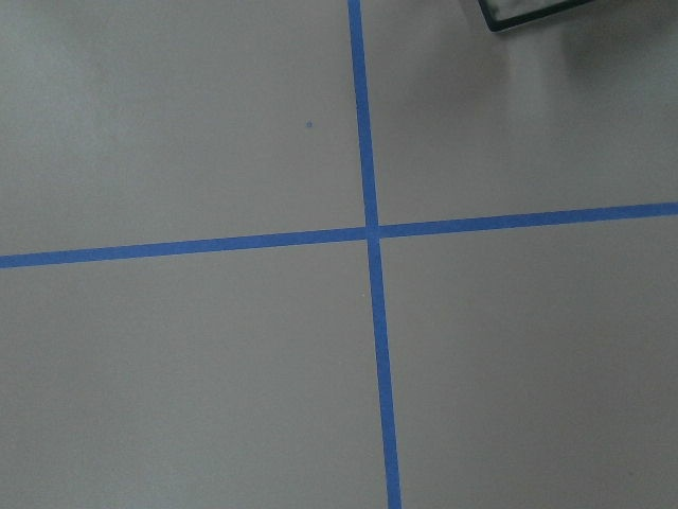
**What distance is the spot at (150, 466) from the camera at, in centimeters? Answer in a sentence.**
Looking through the camera, the spot at (150, 466) is about 38.7 cm away.

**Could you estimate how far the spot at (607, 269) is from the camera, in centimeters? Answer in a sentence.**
Relative to the camera, the spot at (607, 269) sits at a depth of 38.0 cm.

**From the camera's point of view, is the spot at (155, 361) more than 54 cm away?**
nope

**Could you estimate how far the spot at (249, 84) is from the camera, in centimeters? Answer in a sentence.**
The camera is separated from the spot at (249, 84) by 40.4 cm.

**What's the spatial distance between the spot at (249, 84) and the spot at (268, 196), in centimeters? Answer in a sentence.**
The real-world distance between the spot at (249, 84) and the spot at (268, 196) is approximately 9.5 cm.

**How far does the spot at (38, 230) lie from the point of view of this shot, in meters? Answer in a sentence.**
From where the picture was taken, the spot at (38, 230) is about 0.404 m away.

